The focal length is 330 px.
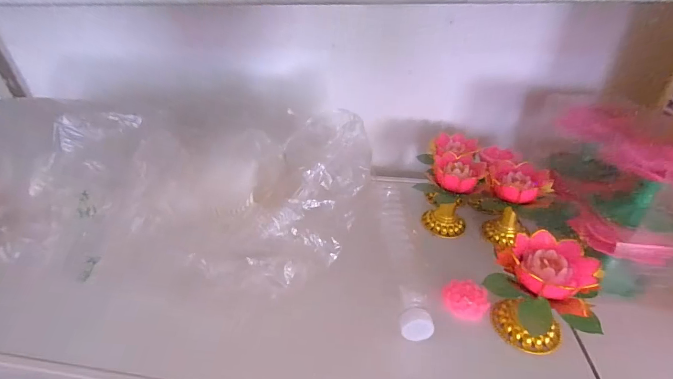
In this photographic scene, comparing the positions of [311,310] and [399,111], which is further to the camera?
[399,111]

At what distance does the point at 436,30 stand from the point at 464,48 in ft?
0.171

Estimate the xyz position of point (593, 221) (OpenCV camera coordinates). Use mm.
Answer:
(298, 37, 377)

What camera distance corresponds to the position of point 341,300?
0.388 m

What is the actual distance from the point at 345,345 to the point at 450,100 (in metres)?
0.413

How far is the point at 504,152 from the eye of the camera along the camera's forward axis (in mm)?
483

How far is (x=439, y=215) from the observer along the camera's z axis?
479mm

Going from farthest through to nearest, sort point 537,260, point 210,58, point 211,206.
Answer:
point 210,58 > point 211,206 > point 537,260

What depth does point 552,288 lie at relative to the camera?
11.17 inches

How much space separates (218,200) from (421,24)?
39.9cm

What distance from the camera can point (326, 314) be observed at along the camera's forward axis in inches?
15.10

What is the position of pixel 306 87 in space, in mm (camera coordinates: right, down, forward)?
(-51, -171, 545)

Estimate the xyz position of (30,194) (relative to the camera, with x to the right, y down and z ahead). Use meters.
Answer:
(-0.316, 0.006, 0.336)

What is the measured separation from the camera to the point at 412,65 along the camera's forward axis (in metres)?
0.534

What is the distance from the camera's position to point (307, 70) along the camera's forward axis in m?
0.537

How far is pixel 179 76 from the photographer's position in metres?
0.747

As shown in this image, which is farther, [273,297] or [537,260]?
[273,297]

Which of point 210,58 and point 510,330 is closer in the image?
point 510,330

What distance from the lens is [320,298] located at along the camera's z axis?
384 millimetres

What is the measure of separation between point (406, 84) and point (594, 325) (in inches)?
16.23

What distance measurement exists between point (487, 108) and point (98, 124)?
53.4 centimetres

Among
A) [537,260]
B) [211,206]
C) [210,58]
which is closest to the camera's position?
[537,260]

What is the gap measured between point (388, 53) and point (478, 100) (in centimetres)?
16.6
